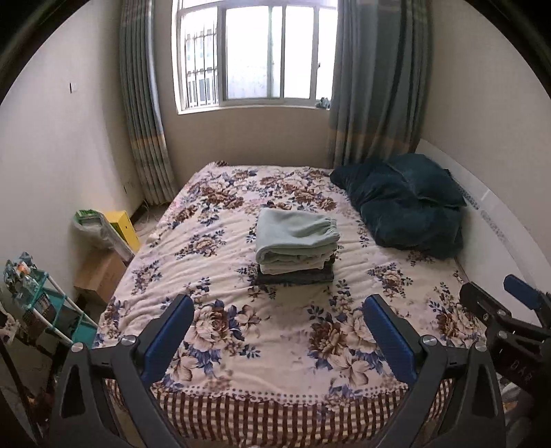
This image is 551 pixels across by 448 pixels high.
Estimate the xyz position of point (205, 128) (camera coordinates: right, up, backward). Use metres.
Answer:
(-0.633, 0.895, -1.575)

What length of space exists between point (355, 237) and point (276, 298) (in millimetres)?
511

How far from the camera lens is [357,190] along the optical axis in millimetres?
1130

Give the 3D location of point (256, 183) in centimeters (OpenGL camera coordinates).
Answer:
(-13.8, 31.0, -133.0)

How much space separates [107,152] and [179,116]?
0.734 meters

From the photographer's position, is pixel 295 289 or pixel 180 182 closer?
pixel 295 289

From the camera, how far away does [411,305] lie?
66.7cm

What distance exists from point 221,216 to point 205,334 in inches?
25.09

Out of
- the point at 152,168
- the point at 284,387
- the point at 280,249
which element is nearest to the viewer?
the point at 284,387

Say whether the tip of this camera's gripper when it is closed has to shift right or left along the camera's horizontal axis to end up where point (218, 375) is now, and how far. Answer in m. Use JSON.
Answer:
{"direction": "left", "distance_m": 0.172}

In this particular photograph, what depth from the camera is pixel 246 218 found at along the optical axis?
1.055m

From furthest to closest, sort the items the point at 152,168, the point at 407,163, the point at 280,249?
the point at 152,168 → the point at 407,163 → the point at 280,249

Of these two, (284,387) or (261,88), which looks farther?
(261,88)

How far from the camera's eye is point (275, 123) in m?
1.529

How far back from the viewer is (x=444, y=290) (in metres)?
0.702

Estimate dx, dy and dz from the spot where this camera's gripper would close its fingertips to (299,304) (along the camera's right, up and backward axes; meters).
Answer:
(0.075, -0.220, -0.566)

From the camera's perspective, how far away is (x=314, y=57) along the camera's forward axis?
1203mm

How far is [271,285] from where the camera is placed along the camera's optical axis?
2.466ft

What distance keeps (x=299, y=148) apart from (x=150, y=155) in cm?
138.0

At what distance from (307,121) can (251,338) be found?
155.0 cm

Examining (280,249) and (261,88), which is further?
(261,88)

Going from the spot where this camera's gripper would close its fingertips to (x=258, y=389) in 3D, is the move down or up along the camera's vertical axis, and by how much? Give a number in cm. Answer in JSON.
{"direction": "down", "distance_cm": 40.4}

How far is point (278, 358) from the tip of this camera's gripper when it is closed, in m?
0.532

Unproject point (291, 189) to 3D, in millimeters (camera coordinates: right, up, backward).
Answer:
(82, 263, -1285)

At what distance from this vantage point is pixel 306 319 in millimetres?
649

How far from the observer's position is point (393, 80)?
112.2 cm

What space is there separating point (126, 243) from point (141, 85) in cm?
131.8
